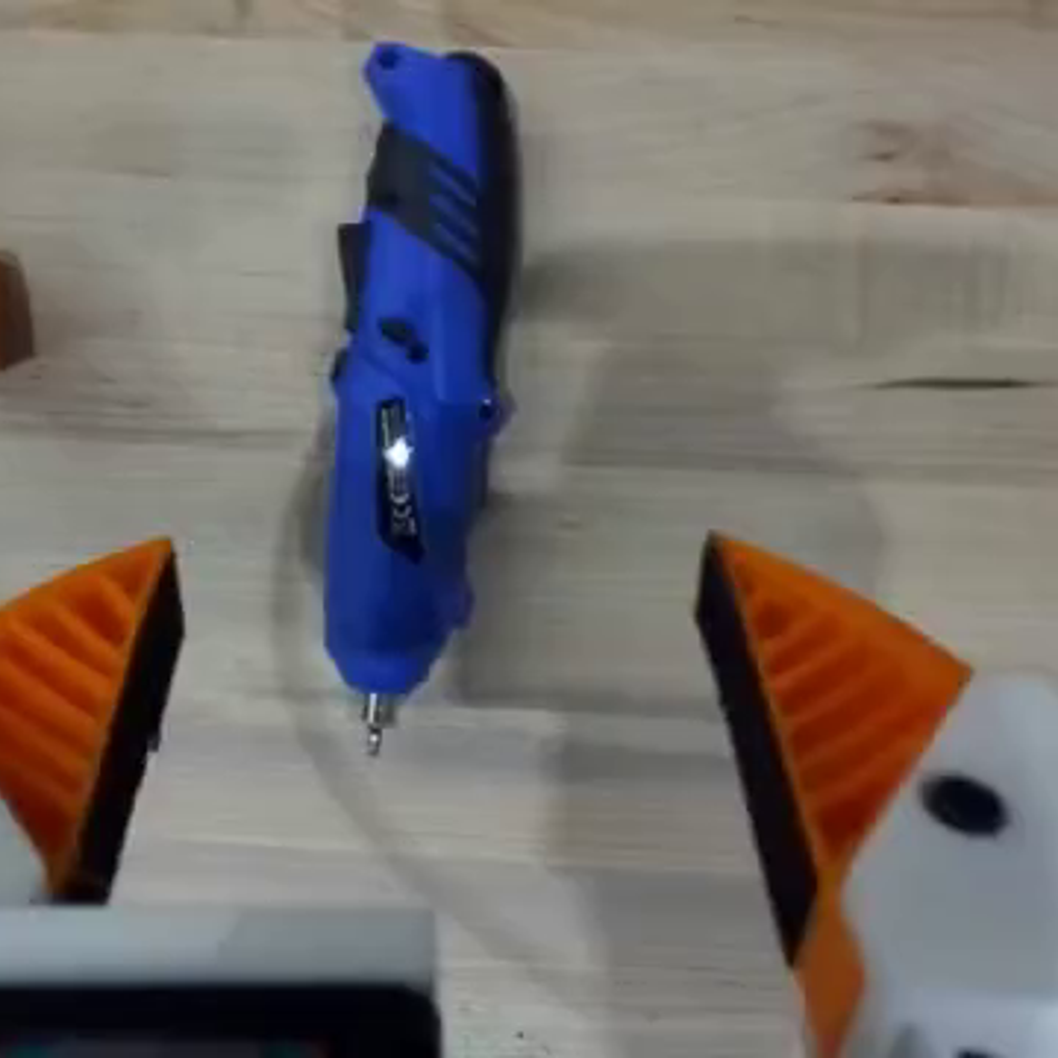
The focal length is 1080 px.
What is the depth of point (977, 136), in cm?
35.2
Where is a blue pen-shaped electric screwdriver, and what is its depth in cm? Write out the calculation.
Pixel: (427, 248)
Opposite edges: (337, 396), (507, 403)
Apparent span = √((507 - 337)² + (403 - 396)²) = 170 px
Physical span ≈ 5.4 cm
Distance = focal length · physical span / apparent span = 1080 · 5.4 / 170 = 34.3 cm
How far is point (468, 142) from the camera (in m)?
0.324
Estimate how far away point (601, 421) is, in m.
0.369
